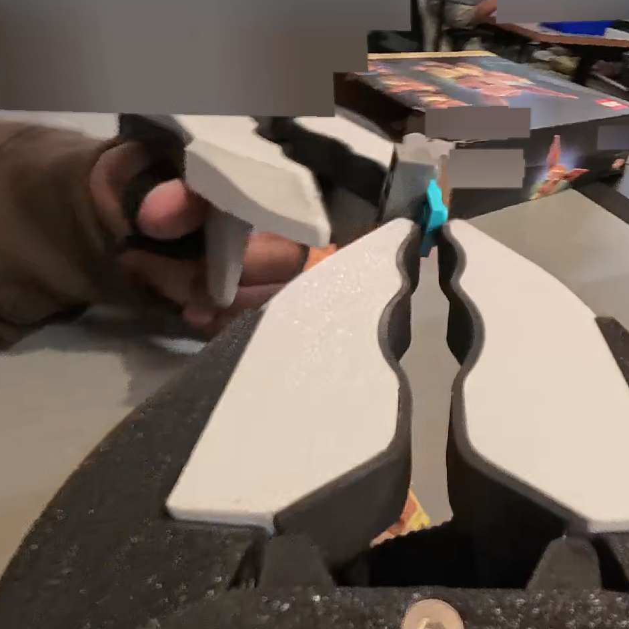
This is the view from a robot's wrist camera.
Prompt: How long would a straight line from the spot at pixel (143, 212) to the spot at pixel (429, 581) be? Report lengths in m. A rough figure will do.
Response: About 0.17 meters, straight-line.

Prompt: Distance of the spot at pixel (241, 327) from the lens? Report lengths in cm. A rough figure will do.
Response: 10 centimeters.

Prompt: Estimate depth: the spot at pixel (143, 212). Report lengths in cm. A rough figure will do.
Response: 20 centimeters, roughly.

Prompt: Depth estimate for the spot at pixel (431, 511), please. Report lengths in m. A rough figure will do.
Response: Its depth is about 0.23 meters.

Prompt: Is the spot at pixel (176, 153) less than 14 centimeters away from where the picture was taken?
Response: no

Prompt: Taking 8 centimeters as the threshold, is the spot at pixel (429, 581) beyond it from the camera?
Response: yes

